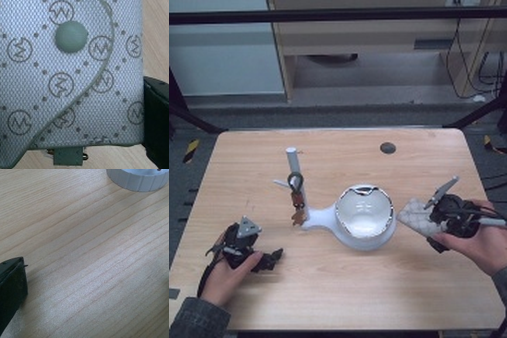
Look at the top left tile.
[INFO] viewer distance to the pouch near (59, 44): 7.6 centimetres
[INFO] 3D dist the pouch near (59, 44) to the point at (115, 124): 3.4 centimetres
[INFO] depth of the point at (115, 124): 8.5 centimetres
